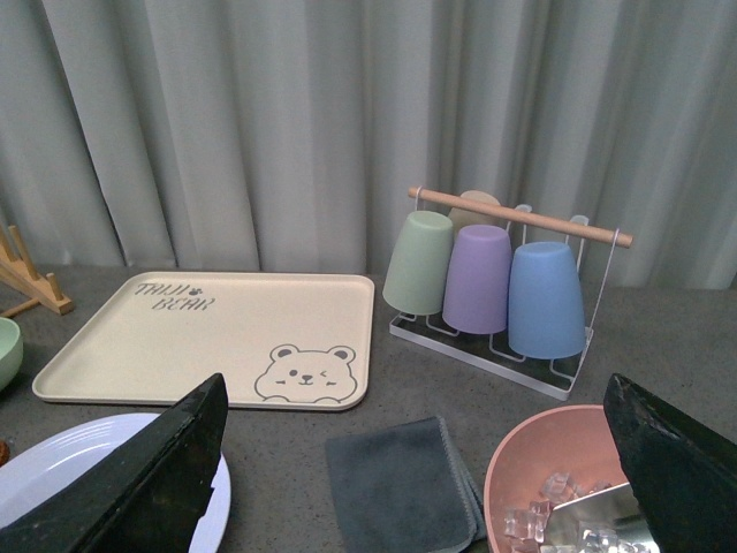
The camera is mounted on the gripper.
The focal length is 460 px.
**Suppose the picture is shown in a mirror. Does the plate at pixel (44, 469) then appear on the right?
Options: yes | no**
yes

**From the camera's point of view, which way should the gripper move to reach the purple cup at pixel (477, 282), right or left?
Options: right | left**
right

